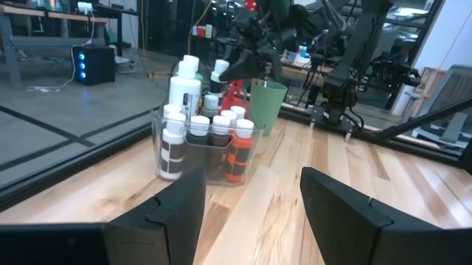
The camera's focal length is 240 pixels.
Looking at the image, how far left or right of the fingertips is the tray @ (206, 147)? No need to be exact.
Something like 2 inches left.
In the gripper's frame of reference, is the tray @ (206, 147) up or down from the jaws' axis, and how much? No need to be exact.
Move 3 inches down.
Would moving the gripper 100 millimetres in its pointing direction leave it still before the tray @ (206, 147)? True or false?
True.
